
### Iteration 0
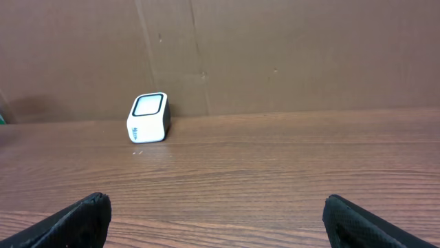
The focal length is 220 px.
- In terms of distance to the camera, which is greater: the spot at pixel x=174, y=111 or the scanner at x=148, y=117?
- The spot at pixel x=174, y=111
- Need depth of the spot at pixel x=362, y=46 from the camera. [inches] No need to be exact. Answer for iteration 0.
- 20 inches
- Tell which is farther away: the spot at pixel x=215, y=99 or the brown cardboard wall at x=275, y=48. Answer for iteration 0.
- The spot at pixel x=215, y=99

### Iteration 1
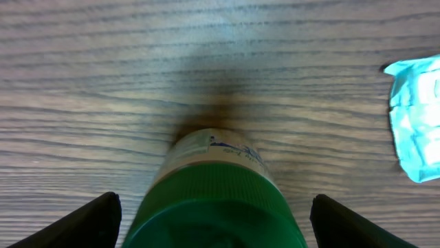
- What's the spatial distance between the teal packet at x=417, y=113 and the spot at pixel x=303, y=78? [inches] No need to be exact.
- 3 inches
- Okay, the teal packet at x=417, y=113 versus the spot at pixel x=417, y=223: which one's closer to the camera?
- The teal packet at x=417, y=113
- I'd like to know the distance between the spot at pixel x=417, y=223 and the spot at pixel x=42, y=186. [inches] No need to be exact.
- 11 inches
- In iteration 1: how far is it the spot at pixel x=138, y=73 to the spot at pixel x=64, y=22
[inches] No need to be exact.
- 2 inches
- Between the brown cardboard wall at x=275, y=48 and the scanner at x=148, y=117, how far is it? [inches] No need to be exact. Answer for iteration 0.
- 14 inches
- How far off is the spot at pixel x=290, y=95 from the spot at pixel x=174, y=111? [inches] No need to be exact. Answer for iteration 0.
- 13 inches
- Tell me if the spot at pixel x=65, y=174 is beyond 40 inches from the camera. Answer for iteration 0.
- Nope
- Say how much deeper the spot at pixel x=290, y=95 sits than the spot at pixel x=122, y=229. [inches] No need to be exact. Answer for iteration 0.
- 11 inches
